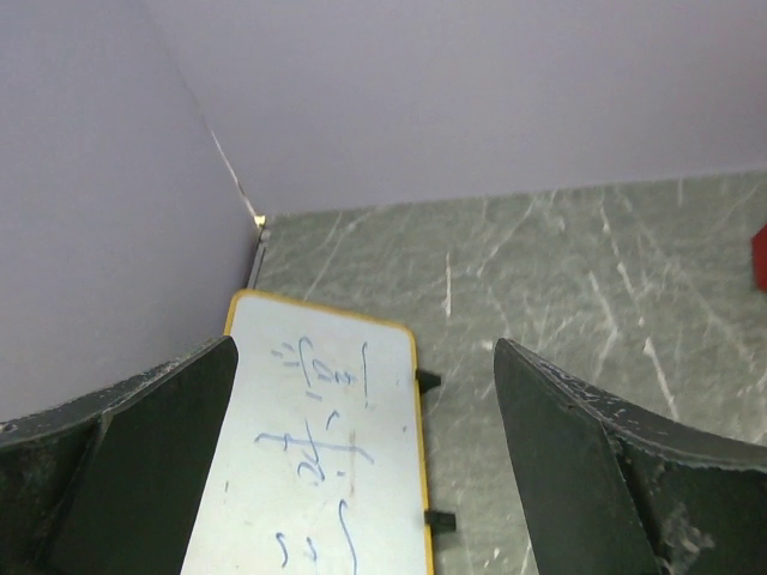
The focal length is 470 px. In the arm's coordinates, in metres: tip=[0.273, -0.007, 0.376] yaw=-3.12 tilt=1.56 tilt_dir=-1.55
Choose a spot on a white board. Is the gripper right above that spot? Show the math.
White board: at (324, 455)
Where the gripper would land: (443, 564)
Offset right in the image ≈ -0.099 m
Offset up in the image ≈ 0.076 m
Image right, in the arm's axes = (cos(yaw), sin(yaw)) = (cos(-3.12), sin(-3.12)) = (-1.000, -0.022)
Image up, in the arm's axes = (-sin(yaw), cos(yaw)) = (0.022, -1.000)
Move = offset right × image right + offset up × image up = -0.099 × (-1.000, -0.022) + 0.076 × (0.022, -1.000) = (0.101, -0.074) m
Goal = tip + move = (0.273, -0.007) + (0.101, -0.074) = (0.374, -0.081) m
Length of the move = √(0.101² + (-0.074)²) = 0.125 m
Lined up (within 0.02 m)? 0.125 ≥ 0.02, so no
